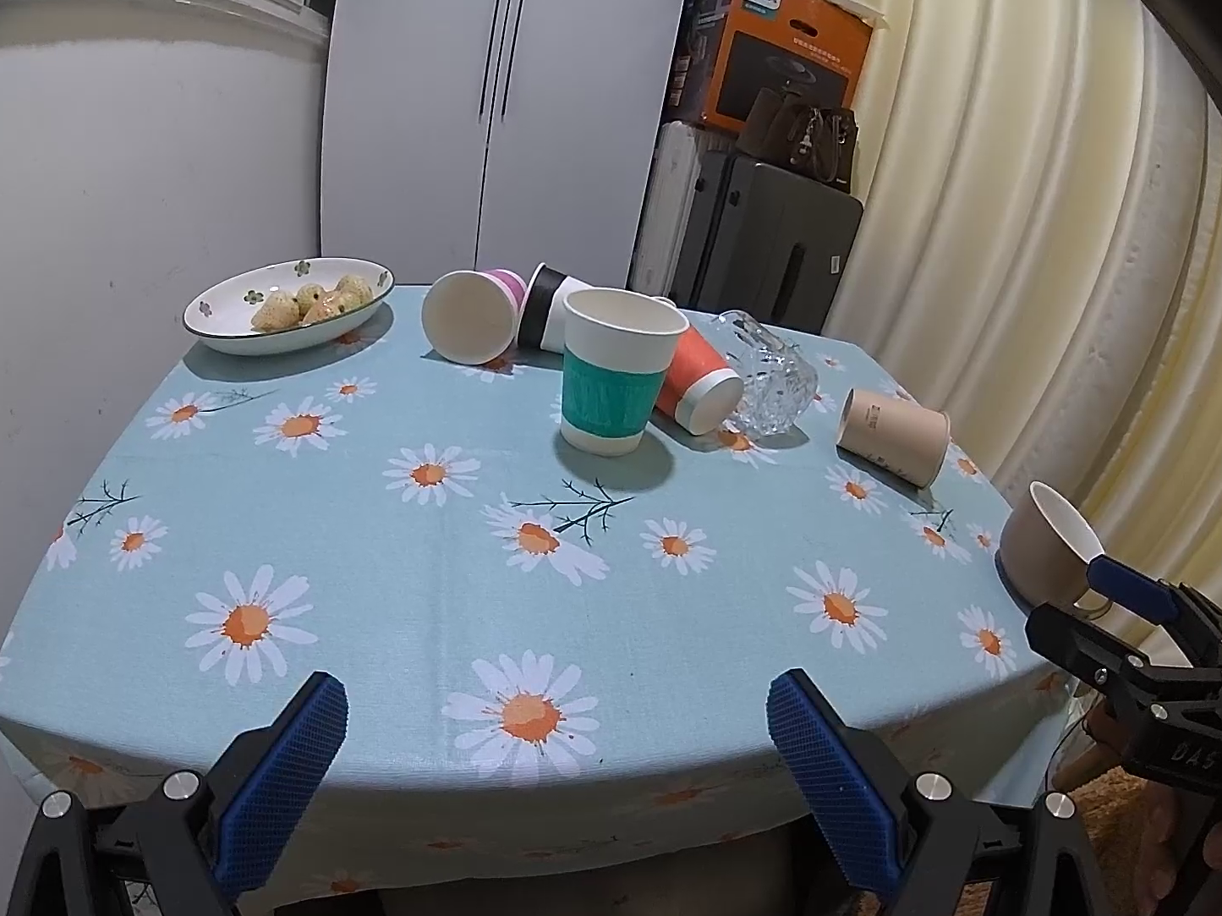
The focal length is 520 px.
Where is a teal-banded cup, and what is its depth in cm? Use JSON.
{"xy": [621, 334], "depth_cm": 26.6}
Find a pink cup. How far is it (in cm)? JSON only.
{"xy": [471, 311], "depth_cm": 37.3}
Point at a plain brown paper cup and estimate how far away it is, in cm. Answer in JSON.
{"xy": [894, 433], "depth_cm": 35.3}
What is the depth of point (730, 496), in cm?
32.6
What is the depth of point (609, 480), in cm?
31.7
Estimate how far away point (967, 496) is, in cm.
39.2
